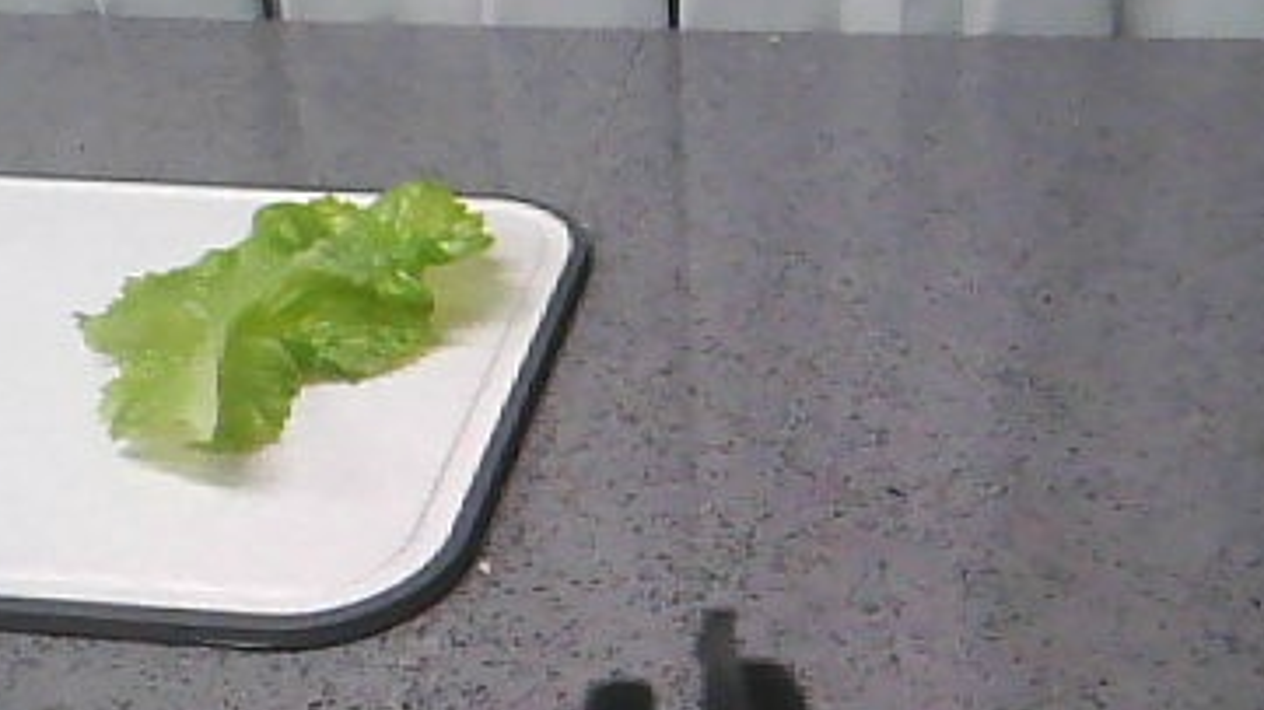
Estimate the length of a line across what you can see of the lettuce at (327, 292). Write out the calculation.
Real size: about 13.6 cm
Opposite edges: (104, 413), (474, 214)
Size in pixels = sqrt((474 - 104)^2 + (413 - 214)^2) = 420 px
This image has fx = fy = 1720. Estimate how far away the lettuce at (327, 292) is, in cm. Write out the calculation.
Depth = focal length * real size / size in pixels = 1720 * 13.6 / 420 = 55.7 cm
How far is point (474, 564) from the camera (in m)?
0.470
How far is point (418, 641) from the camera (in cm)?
44.4
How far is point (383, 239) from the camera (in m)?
0.564
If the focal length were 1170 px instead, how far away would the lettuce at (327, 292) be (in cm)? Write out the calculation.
Depth = focal length * real size / size in pixels = 1170 * 13.6 / 420 = 37.9 cm
